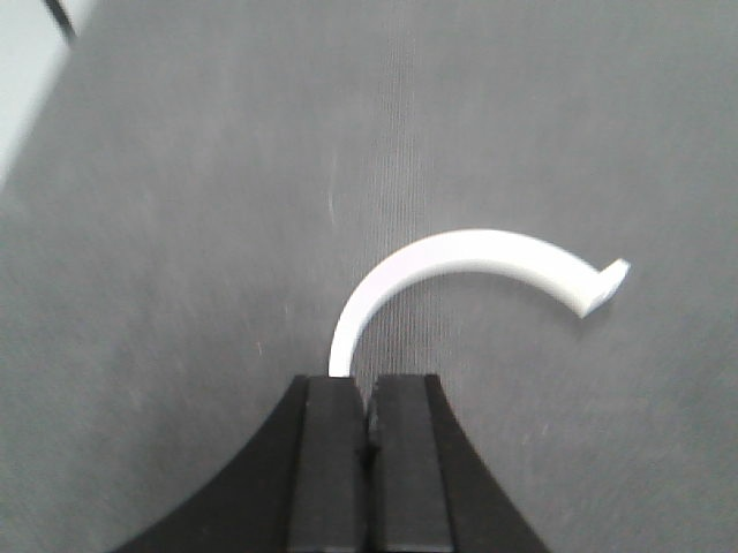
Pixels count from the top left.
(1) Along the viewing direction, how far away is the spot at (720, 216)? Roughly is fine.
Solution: 354 mm.
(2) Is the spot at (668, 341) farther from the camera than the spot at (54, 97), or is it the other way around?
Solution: The spot at (54, 97).
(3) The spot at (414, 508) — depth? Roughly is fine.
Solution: 76 mm.
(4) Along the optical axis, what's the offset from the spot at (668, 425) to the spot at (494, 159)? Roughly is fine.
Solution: 87 mm.
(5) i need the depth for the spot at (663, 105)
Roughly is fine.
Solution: 400 mm.
